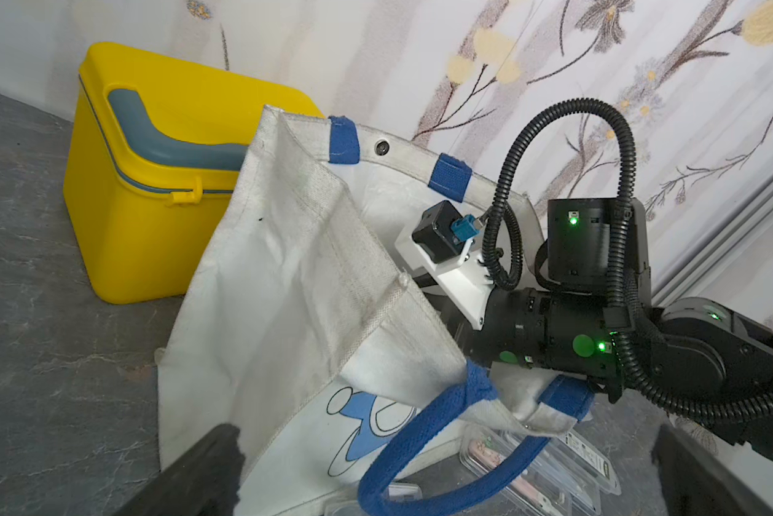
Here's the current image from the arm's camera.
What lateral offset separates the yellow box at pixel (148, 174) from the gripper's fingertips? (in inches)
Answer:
8.1 left
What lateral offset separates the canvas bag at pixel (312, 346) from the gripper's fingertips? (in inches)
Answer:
2.8 left
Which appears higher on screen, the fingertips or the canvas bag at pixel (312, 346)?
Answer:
the canvas bag at pixel (312, 346)
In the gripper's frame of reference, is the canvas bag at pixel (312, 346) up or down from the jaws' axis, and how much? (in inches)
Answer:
2.8 down
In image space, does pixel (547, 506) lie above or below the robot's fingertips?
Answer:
below
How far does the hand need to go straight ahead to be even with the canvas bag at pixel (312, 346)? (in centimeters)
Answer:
10.4
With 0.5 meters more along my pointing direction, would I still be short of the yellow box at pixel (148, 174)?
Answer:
no
